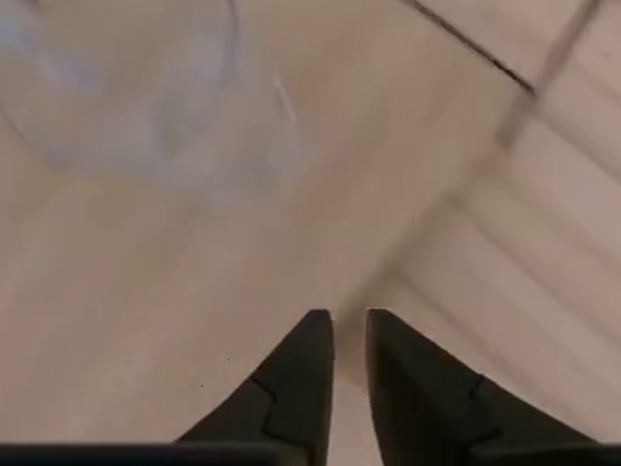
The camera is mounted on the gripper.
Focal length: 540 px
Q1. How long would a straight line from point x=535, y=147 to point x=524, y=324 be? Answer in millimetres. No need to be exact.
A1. ~81 millimetres.

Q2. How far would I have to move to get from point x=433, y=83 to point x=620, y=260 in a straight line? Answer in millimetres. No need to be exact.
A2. ~114 millimetres.

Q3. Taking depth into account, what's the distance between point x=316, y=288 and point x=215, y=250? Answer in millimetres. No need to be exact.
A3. ~45 millimetres.

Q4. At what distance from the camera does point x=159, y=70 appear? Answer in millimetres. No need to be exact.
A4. ~240 millimetres.

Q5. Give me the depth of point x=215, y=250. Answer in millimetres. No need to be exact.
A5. ~224 millimetres.

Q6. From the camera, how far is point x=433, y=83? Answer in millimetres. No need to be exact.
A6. ~215 millimetres.

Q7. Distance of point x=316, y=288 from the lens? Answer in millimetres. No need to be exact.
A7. ~213 millimetres.

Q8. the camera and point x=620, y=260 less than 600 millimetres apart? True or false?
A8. True.

